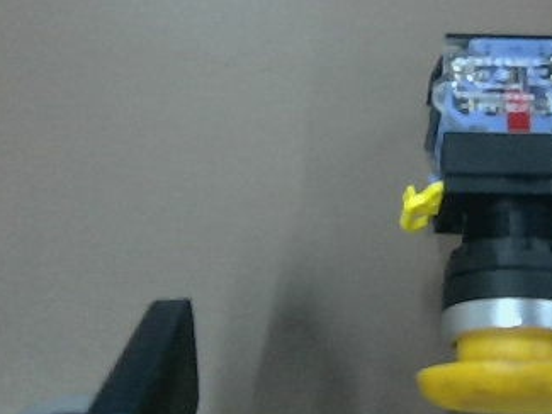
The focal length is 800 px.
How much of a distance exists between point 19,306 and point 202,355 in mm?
47

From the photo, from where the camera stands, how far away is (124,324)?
0.644 feet

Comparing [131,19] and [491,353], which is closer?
[491,353]

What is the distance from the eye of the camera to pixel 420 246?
19.2 cm

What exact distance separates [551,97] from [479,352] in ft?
0.217

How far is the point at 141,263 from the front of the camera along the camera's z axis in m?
0.200

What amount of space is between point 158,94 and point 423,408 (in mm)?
105

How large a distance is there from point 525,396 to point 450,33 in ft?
0.333

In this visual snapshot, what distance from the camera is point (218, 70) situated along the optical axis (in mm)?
215

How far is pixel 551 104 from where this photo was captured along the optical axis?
18.2 cm

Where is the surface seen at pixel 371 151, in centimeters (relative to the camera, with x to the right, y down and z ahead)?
(2.4, -1.4, 20.1)

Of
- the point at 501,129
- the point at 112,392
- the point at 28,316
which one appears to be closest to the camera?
the point at 112,392

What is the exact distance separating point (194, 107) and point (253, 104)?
0.016 m

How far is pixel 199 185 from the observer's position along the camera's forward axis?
205 mm

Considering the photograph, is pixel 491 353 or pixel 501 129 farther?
pixel 501 129

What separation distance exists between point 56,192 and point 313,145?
6.6 centimetres

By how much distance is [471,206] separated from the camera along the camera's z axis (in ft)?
0.573

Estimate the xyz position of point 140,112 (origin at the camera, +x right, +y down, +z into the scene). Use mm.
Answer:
(-36, -25, 214)

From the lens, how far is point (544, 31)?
206 millimetres

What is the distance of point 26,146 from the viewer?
21.5cm

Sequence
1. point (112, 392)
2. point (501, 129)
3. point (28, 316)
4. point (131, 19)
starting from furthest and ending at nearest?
point (131, 19), point (28, 316), point (501, 129), point (112, 392)

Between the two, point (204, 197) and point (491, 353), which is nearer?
point (491, 353)

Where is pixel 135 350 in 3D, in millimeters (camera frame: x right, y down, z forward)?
(-22, 23, 133)
